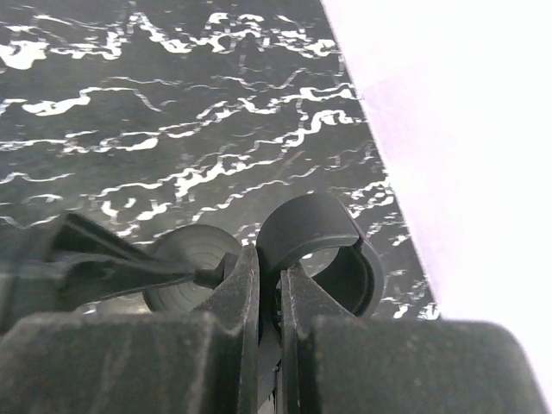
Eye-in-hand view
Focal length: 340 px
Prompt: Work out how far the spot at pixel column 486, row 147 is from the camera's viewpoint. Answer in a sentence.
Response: Relative to the camera, the spot at pixel column 486, row 147 sits at a depth of 42 cm.

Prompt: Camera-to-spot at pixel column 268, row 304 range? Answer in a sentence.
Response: Looking through the camera, the spot at pixel column 268, row 304 is about 10 cm away.

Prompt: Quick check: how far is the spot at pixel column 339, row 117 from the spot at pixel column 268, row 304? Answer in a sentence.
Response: The Euclidean distance from the spot at pixel column 339, row 117 to the spot at pixel column 268, row 304 measures 45 cm.

